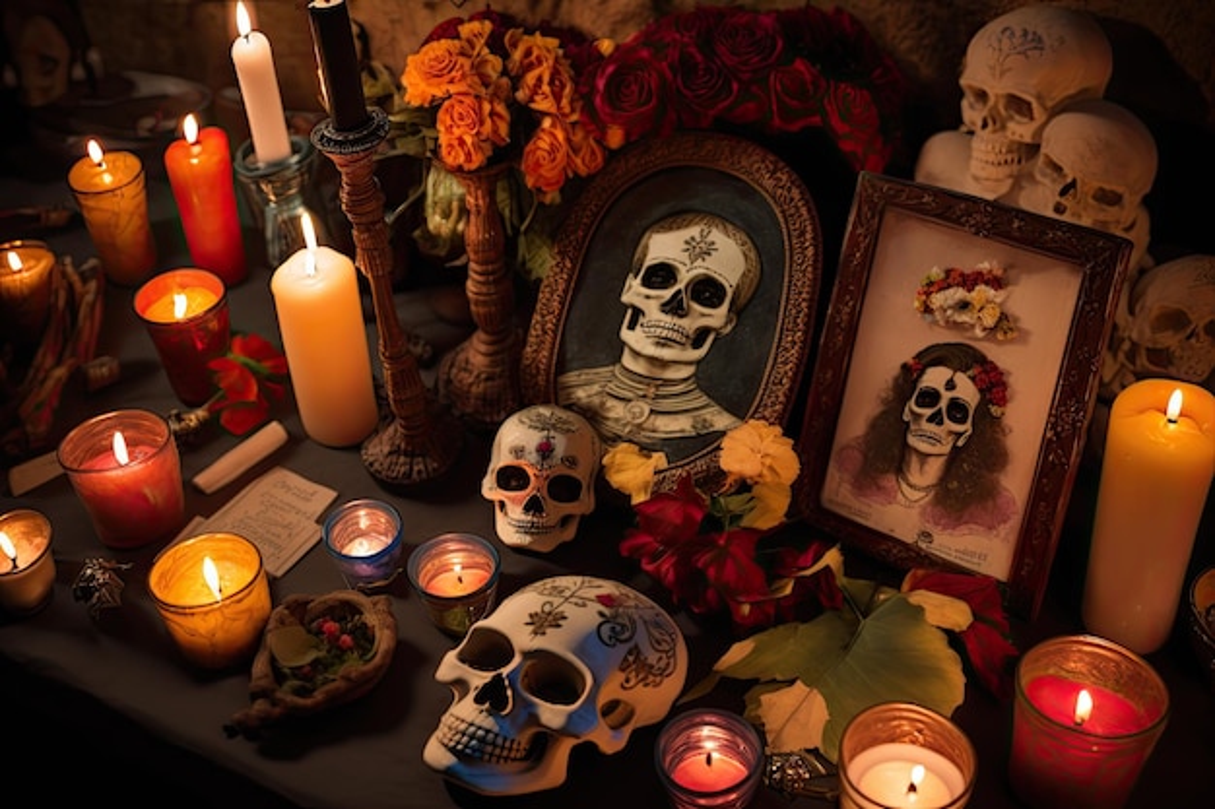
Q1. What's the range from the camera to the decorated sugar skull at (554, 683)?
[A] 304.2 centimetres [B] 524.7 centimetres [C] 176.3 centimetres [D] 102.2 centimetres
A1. D

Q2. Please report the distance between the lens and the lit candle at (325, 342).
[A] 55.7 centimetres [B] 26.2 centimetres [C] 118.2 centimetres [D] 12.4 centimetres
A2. C

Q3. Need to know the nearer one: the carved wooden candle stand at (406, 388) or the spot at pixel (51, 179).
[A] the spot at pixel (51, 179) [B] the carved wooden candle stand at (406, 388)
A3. B

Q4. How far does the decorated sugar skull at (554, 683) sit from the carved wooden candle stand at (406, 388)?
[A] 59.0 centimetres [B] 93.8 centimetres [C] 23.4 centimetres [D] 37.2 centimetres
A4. C

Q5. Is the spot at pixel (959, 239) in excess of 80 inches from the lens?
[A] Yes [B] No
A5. B

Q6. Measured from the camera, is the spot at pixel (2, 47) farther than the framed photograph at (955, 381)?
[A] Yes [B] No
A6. A

